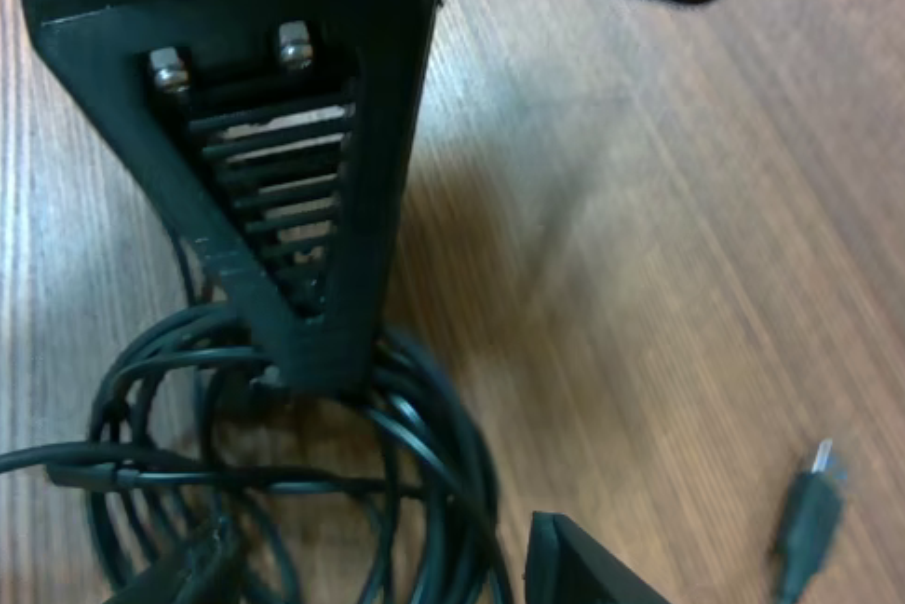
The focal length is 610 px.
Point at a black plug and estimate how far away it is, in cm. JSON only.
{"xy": [812, 502], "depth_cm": 17.8}
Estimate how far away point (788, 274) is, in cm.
20.6
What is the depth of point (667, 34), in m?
0.24
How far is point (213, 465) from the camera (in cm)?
17.5
